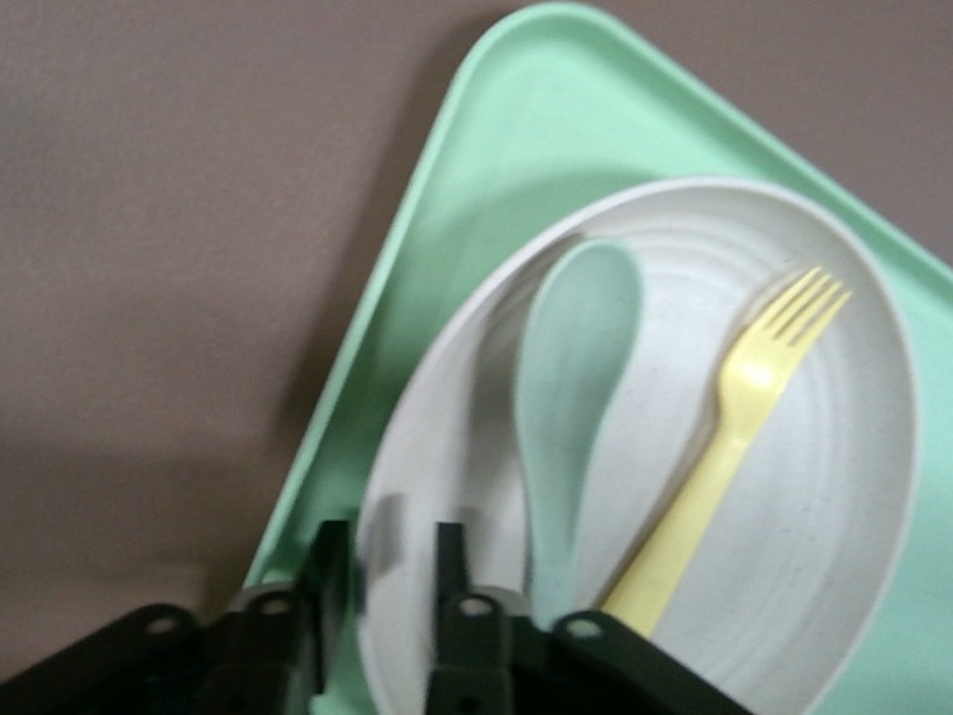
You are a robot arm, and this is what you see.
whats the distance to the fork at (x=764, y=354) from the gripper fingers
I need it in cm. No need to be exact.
Approx. 13 cm.
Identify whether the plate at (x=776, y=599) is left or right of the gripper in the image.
Right.
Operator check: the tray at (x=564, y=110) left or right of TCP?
Right.
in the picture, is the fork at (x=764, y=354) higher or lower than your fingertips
Higher.
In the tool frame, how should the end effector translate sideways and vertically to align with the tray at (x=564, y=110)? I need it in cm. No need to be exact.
Right: 5 cm; up: 12 cm.
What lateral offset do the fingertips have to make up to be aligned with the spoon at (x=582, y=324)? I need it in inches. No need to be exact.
Right: 2 in.
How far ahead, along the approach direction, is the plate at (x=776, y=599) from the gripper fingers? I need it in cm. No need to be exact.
Approx. 6 cm.
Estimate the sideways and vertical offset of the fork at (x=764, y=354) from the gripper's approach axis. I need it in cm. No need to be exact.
Right: 11 cm; up: 6 cm.
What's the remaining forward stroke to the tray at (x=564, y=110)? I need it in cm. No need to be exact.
Approx. 2 cm.
